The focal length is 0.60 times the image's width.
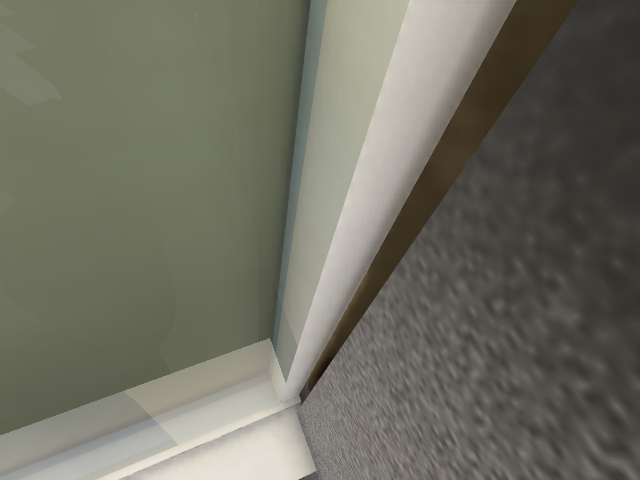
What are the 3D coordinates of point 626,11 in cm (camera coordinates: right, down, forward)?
(4.9, -3.6, 6.3)

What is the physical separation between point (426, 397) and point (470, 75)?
0.13 metres

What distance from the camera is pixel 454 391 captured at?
0.473ft

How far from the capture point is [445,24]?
0.09 meters

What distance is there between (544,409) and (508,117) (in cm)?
7.6

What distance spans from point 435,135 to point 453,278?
0.151 ft

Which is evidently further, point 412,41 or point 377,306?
point 377,306

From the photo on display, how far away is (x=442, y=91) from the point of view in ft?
0.35

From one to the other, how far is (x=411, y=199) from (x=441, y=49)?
0.19 metres

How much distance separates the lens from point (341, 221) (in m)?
0.15

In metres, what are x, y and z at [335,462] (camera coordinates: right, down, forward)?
(0.016, 0.227, 0.401)

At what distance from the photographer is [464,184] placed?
0.11 metres

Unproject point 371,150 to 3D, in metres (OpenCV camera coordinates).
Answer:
(0.016, -0.027, 0.119)

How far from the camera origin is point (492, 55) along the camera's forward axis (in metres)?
0.18

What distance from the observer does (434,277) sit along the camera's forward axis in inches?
5.35

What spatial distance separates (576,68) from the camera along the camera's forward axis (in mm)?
72

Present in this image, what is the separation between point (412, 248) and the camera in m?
0.14

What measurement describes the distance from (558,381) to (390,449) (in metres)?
0.16

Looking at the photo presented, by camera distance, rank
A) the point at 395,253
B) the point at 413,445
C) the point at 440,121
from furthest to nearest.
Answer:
1. the point at 395,253
2. the point at 413,445
3. the point at 440,121

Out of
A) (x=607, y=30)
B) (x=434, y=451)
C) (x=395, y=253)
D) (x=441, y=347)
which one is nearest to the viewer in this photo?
(x=607, y=30)

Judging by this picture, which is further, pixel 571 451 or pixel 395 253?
pixel 395 253

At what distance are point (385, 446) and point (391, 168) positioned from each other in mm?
182
